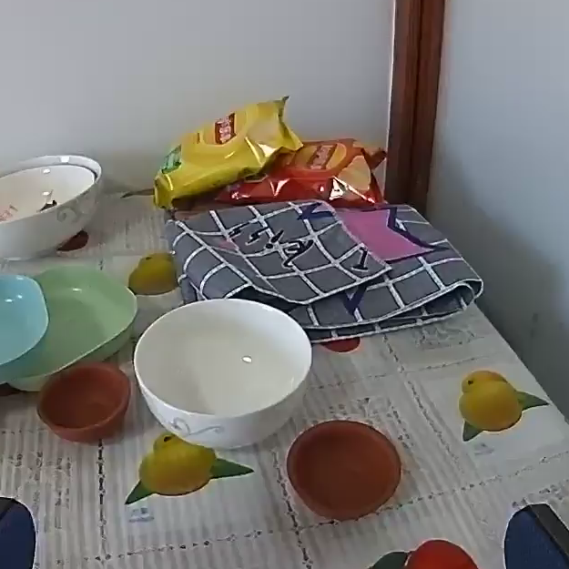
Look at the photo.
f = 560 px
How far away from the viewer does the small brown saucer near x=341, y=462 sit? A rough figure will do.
14 inches

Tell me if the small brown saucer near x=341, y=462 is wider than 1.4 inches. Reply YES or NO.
YES

